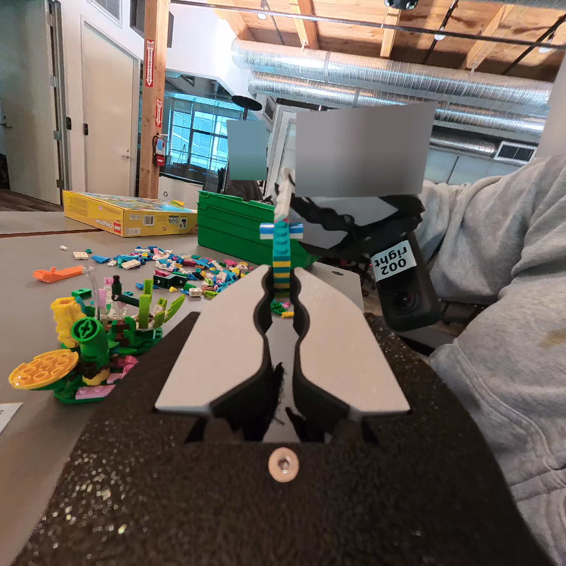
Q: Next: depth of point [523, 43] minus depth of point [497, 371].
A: Something like 274 cm.
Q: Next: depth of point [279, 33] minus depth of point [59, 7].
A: Something like 128 cm.
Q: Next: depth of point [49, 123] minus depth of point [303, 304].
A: Something like 334 cm.
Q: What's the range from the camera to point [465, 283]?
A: Approximately 32 cm.
